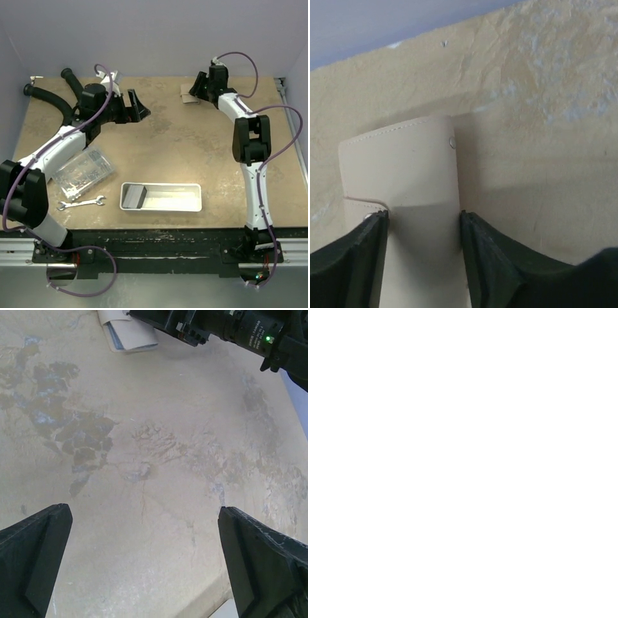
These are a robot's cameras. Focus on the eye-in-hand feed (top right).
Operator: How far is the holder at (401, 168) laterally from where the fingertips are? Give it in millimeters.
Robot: left by 12mm
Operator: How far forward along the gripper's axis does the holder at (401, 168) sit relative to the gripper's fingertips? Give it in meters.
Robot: 0.015m
